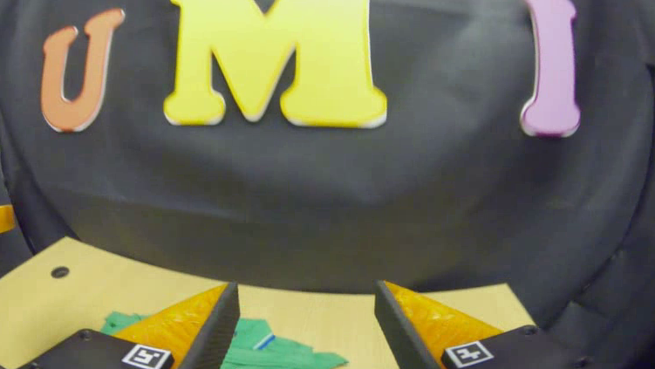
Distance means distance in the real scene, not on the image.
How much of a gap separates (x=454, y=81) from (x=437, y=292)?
17.26 inches

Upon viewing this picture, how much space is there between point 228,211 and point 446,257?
396 mm

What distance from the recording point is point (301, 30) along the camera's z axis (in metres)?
0.339

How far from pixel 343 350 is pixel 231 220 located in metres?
0.303

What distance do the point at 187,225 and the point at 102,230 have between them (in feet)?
0.877

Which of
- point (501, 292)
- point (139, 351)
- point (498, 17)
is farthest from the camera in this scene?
point (501, 292)

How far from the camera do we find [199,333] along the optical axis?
0.086 m

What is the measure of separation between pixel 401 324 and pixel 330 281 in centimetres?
41.7

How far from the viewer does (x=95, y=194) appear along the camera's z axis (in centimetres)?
44.0

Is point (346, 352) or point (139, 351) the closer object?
point (139, 351)

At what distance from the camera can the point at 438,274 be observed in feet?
1.579

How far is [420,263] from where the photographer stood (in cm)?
46.8

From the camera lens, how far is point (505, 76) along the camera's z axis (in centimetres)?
33.4

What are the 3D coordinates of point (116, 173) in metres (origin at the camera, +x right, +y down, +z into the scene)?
(-0.404, -0.018, 0.425)

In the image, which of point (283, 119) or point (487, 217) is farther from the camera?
point (487, 217)

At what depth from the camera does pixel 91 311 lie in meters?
0.319

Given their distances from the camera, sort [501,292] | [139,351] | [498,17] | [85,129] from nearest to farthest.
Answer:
1. [139,351]
2. [498,17]
3. [85,129]
4. [501,292]

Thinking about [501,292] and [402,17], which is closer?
[402,17]

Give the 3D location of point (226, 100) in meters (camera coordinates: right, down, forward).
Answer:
(-0.150, -0.141, 0.380)

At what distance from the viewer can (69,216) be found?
47.1 cm

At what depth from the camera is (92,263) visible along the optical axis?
0.453m

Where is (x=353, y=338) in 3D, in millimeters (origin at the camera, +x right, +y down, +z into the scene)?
(48, 282, 387)

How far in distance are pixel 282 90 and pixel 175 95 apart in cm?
17.9
